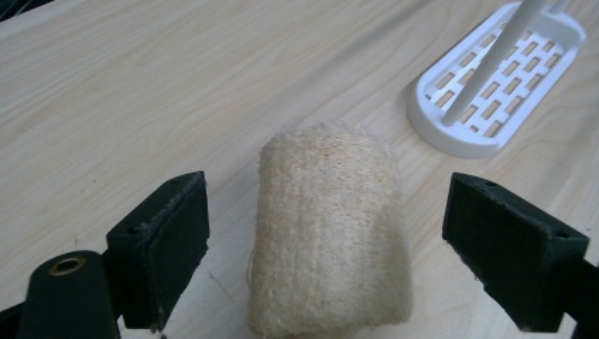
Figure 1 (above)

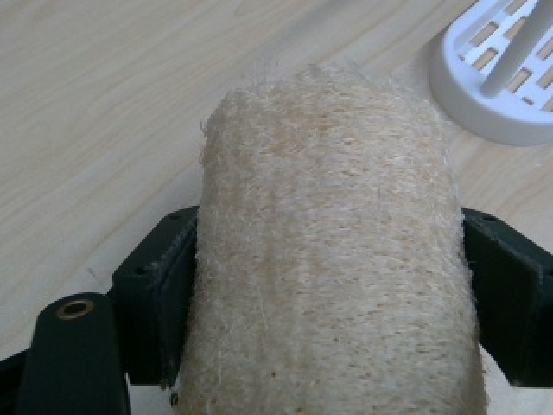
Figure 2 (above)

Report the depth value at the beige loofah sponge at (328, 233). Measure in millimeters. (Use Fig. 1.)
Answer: 101 mm
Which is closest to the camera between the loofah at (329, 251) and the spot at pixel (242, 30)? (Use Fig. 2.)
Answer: the loofah at (329, 251)
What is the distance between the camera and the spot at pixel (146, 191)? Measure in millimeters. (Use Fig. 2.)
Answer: 147 mm
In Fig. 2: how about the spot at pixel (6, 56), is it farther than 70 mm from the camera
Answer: yes
